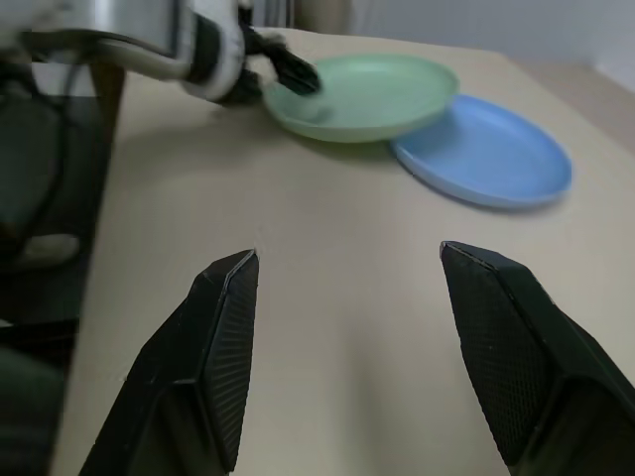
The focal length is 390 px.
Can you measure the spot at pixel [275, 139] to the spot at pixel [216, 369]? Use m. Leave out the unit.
0.315
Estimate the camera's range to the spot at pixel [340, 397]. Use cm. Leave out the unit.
20.3
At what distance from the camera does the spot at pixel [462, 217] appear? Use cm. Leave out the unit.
31.9
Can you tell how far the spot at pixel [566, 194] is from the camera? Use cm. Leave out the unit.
37.1
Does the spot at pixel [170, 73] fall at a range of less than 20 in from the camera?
Yes.
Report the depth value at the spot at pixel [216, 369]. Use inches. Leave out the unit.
2.5
